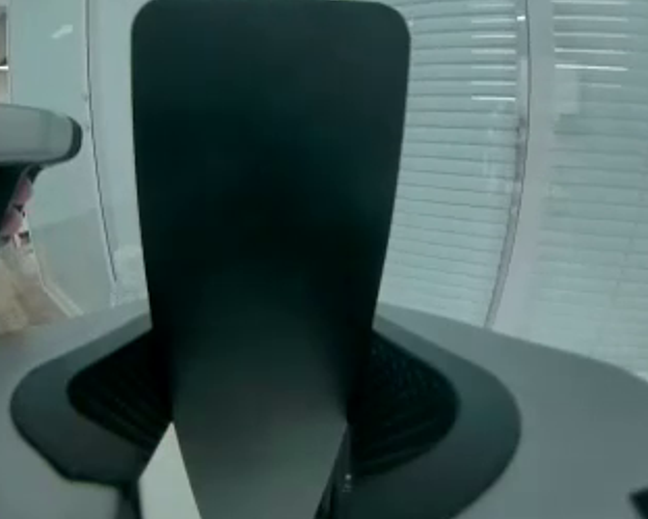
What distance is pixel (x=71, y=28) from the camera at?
approx. 24.5 inches
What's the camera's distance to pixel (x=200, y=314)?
approx. 2.7 inches
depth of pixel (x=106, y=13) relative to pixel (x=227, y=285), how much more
approx. 19.1 inches
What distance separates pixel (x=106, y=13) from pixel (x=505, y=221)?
approx. 41.8 inches
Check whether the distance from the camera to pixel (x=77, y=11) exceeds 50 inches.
no
